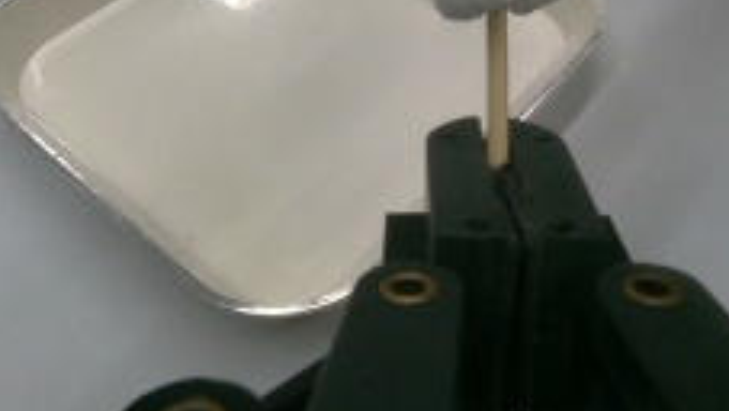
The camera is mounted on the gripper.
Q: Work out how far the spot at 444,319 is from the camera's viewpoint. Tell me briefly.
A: The z-distance from the camera to the spot at 444,319 is 6.8 cm.
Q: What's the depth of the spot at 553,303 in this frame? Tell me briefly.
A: From the viewpoint of this photo, the spot at 553,303 is 7.8 cm away.
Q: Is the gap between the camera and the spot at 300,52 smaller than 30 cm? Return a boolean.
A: true
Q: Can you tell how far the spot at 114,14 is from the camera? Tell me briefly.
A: The z-distance from the camera to the spot at 114,14 is 23.1 cm.
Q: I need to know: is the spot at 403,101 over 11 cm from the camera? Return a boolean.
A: true
